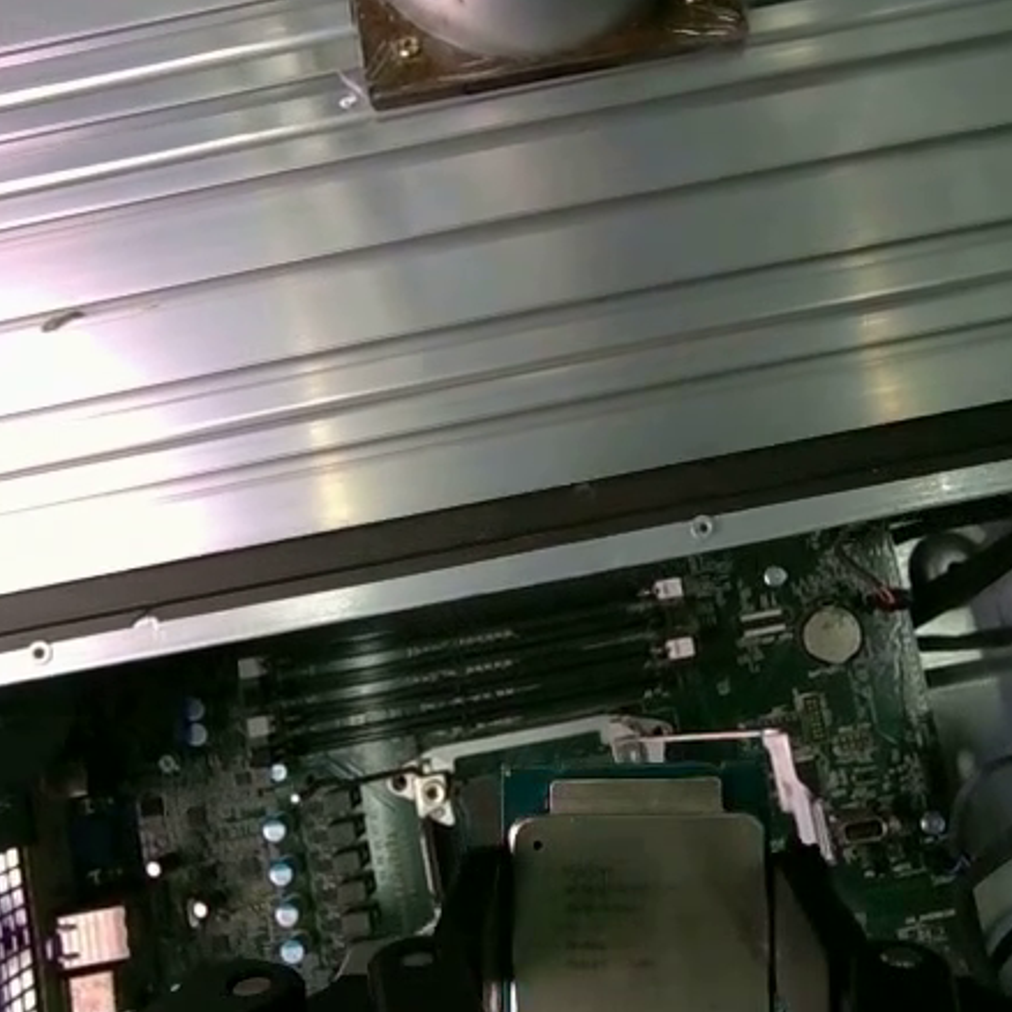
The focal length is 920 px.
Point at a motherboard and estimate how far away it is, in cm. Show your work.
Pixel: (310, 782)
Endpoints: (118, 786), (932, 738)
Apparent size = sqrt((932 - 118)^2 + (786 - 738)^2) = 815 px
Physical size ≈ 29.2 cm
Depth = focal length * physical size / apparent size = 920 * 29.2 / 815 = 33.0 cm
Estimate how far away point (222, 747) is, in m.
0.329
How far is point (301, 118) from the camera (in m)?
0.390
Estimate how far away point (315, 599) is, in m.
0.185
